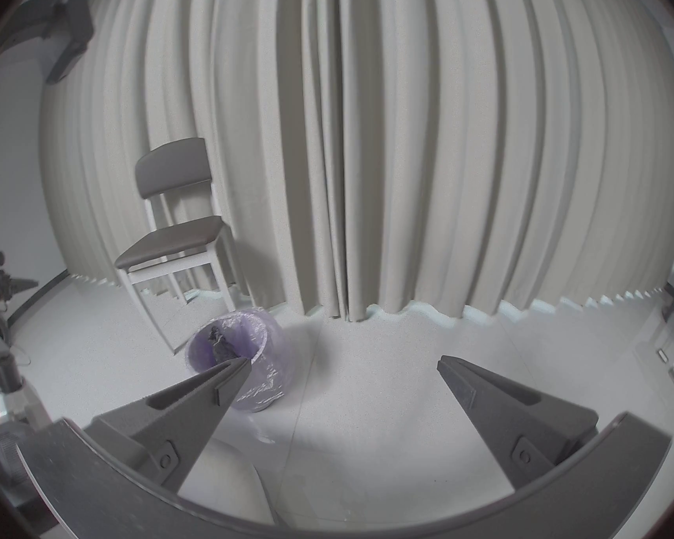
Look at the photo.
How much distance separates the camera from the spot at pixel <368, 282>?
Roughly 80.2 centimeters.
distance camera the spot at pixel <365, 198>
Roughly 60.7 centimeters.
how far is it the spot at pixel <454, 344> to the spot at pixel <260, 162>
Roughly 99.1 centimeters.
